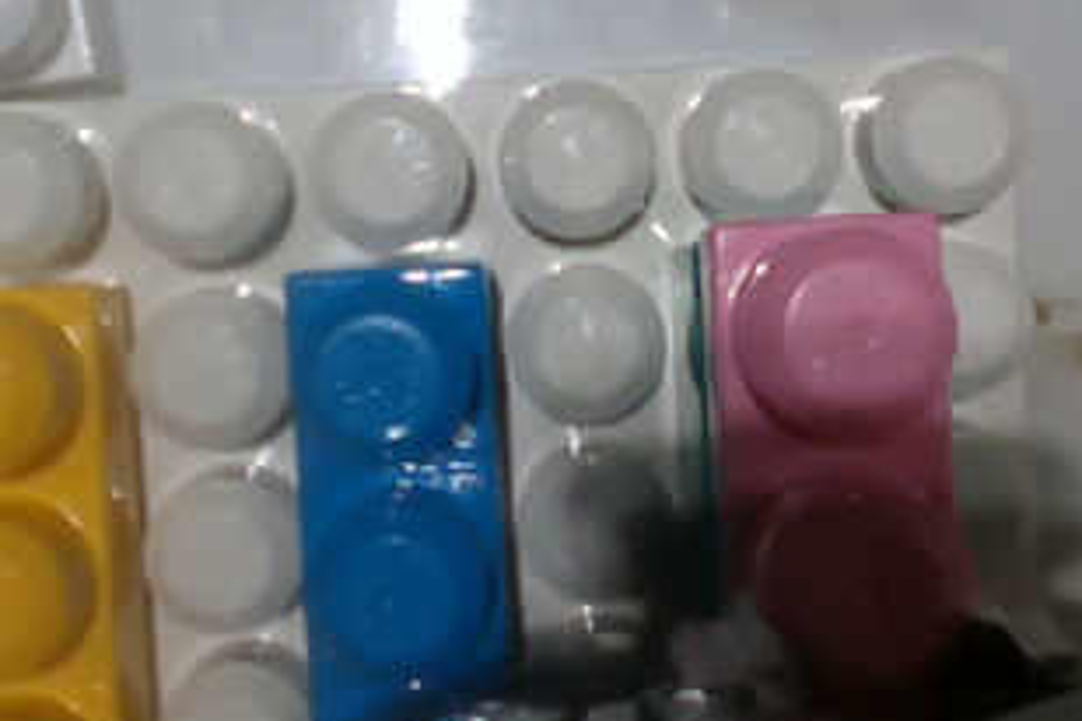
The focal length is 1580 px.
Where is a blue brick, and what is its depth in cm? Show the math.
Location: (400, 495)
Opposite edges: (303, 531), (505, 519)
Apparent size = √((505 − 303)² + (531 − 519)²) = 202 px
Physical size ≈ 3.1 cm
Distance from the camera = focal length × physical size ÷ apparent size = 1580 × 3.1 ÷ 202 = 24.2 cm
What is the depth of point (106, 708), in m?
0.25
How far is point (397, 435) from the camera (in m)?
0.23
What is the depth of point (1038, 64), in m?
0.30
